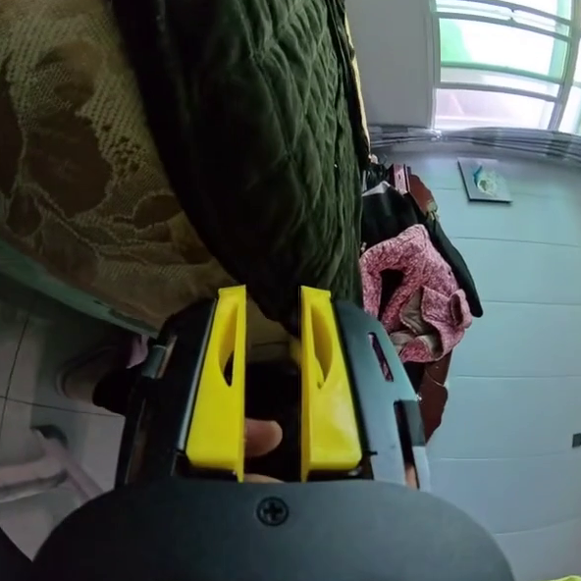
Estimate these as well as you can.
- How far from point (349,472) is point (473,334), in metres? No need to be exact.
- About 2.01 metres
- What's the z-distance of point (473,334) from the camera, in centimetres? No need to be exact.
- About 164 centimetres
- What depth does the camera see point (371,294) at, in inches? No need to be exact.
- About 30 inches
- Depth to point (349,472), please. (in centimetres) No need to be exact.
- About 6 centimetres
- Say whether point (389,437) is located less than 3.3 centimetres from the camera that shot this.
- No
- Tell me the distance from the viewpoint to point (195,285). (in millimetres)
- About 172 millimetres
